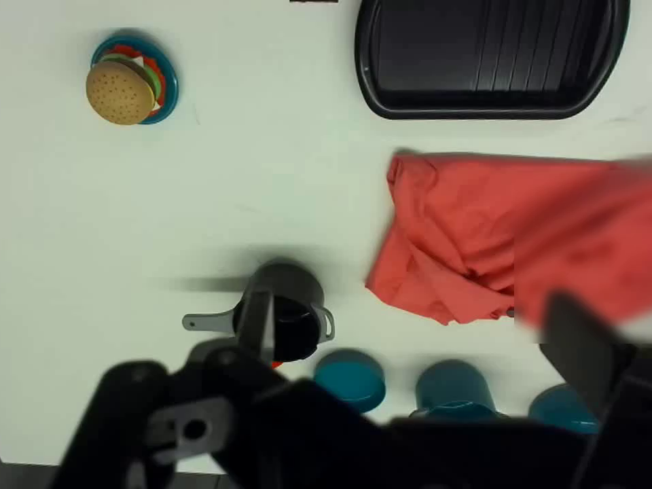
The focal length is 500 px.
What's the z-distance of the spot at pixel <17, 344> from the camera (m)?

0.798 m.

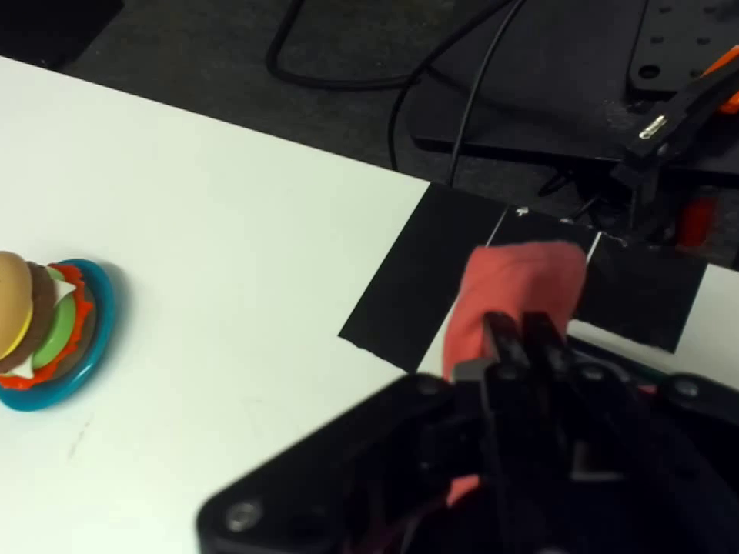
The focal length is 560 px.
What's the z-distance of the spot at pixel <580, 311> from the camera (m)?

0.267 m.

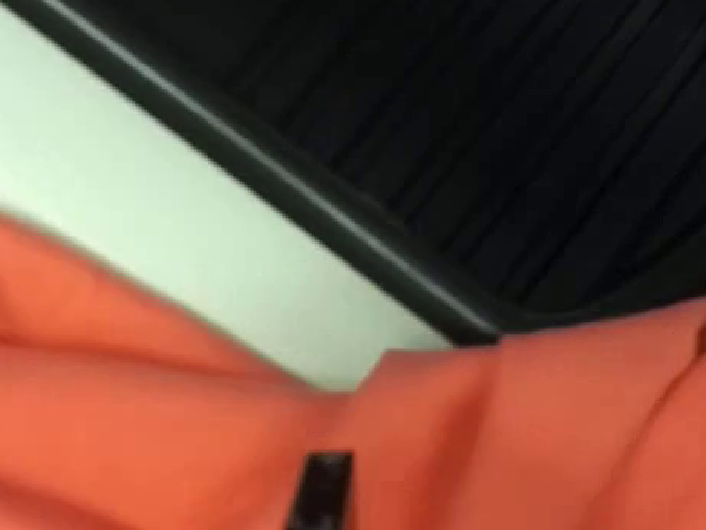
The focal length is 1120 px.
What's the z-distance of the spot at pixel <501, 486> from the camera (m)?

0.237 m.

